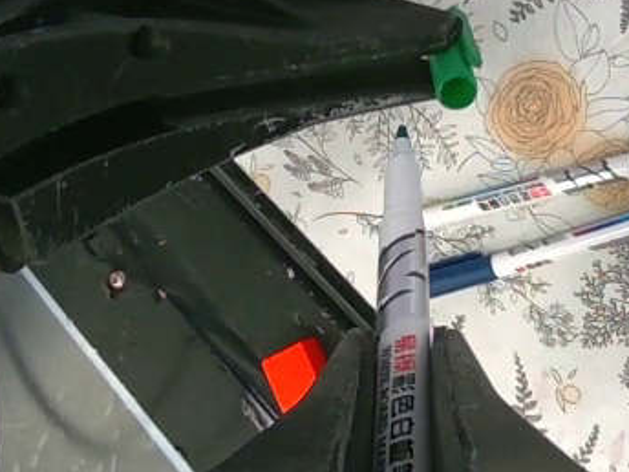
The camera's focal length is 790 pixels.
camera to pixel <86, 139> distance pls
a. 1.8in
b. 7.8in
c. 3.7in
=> b
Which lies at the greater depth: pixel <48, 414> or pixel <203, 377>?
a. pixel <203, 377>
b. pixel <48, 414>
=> b
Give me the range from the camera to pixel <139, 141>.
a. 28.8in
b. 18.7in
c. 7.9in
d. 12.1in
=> c
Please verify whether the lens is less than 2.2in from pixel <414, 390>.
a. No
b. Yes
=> a
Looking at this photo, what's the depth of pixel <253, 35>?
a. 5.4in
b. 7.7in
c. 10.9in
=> b
